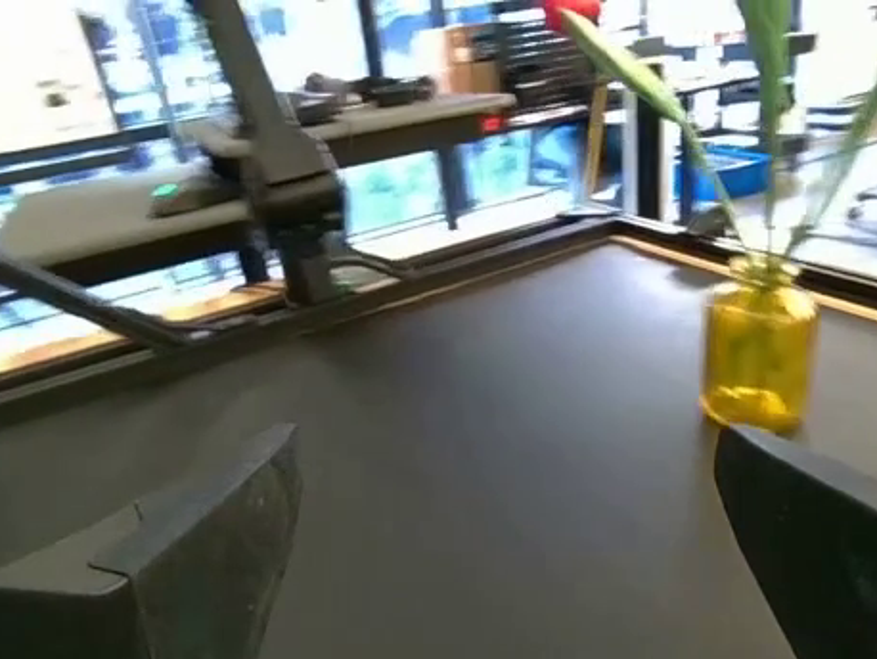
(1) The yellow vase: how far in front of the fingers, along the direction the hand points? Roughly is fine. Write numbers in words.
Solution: Twenty-four centimetres.
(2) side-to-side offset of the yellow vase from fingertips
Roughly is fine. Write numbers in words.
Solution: Sixteen centimetres to the right.
